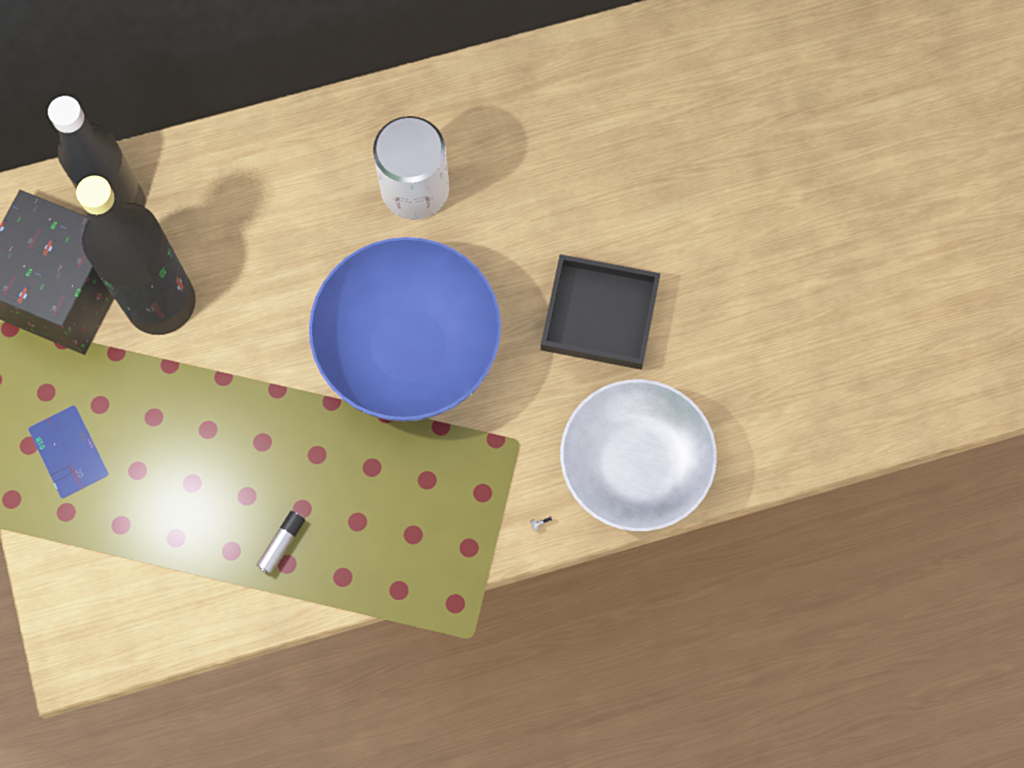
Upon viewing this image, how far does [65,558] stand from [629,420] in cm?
59.4

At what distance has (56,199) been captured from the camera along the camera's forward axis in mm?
1898

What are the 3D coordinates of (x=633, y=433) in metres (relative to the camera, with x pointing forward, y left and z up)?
(1.816, -0.126, -0.051)

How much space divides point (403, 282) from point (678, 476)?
0.353 metres

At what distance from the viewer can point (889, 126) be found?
1916mm

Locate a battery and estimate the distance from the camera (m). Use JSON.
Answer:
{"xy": [280, 542], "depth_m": 1.770}

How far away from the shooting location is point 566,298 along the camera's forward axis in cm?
185.9

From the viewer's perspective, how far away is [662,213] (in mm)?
1889

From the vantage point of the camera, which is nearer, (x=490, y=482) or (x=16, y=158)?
(x=490, y=482)

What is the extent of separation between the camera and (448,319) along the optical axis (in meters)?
1.850

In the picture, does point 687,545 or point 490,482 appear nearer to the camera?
point 490,482

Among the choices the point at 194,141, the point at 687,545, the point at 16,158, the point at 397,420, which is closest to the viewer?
the point at 397,420

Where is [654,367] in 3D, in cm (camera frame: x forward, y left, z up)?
(184.0, -14.9, 1.7)

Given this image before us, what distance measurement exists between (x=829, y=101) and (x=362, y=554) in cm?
70.9

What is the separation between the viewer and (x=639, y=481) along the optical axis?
1801 mm

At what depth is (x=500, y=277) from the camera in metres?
1.869

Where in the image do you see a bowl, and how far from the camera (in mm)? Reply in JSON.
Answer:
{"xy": [405, 329], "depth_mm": 1849}

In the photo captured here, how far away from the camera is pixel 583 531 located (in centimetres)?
179.1

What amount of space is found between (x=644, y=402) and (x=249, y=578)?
44.2cm
